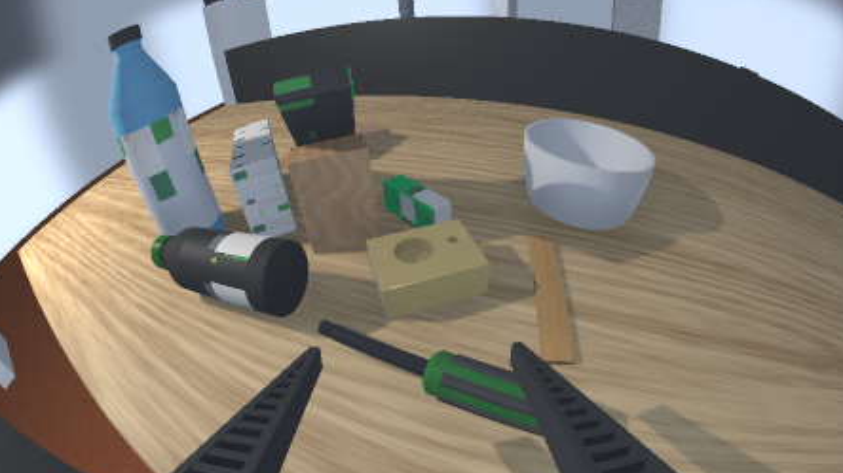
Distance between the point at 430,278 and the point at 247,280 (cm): 11
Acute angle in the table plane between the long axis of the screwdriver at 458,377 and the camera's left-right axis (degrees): 26
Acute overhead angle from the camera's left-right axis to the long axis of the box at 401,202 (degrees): 51
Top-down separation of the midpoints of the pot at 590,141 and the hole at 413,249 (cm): 19
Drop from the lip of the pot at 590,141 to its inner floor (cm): 6
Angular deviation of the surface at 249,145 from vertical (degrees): 90
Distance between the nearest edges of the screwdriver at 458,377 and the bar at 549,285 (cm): 2
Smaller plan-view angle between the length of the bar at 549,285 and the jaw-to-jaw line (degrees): 80
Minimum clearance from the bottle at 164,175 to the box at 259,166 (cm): 3
